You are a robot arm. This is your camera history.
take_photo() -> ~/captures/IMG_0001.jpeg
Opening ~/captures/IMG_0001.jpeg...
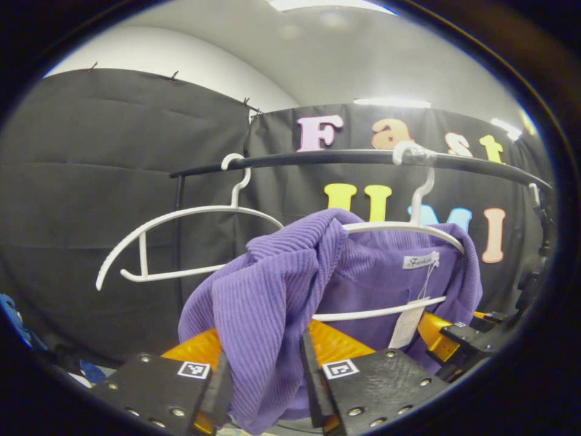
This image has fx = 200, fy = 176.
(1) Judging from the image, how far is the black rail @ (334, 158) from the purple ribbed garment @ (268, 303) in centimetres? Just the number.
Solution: 18.8
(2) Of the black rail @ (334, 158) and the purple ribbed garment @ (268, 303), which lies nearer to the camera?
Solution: purple ribbed garment
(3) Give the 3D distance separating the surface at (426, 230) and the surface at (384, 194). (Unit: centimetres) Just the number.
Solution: 84.9
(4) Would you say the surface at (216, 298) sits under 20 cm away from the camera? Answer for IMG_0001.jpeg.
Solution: Yes.
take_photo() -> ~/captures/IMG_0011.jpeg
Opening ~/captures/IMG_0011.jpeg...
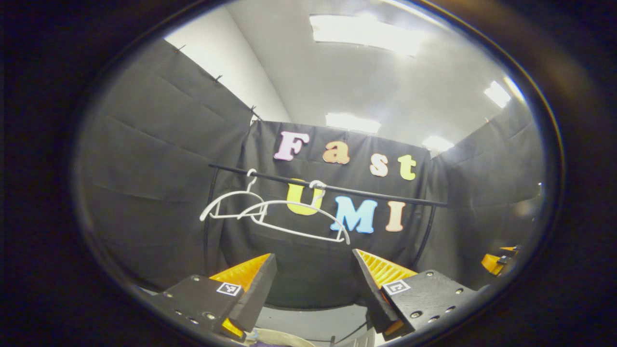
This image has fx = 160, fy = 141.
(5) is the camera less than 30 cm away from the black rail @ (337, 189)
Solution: No.
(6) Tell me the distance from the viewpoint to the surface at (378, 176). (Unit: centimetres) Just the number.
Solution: 130.6
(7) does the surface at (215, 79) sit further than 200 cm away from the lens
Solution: No.
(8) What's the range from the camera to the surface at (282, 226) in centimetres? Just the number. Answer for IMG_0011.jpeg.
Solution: 118.6
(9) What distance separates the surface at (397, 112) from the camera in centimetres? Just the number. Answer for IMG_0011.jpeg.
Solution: 245.1
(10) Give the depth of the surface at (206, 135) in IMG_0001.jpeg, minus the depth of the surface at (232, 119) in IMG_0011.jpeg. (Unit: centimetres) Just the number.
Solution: -28.3
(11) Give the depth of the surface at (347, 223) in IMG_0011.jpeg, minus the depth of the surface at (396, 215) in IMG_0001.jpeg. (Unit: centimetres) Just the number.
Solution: 29.3
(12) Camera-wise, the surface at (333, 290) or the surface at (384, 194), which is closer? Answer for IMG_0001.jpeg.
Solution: surface at (333, 290)
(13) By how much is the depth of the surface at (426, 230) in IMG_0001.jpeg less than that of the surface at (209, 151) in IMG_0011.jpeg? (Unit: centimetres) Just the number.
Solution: 87.5
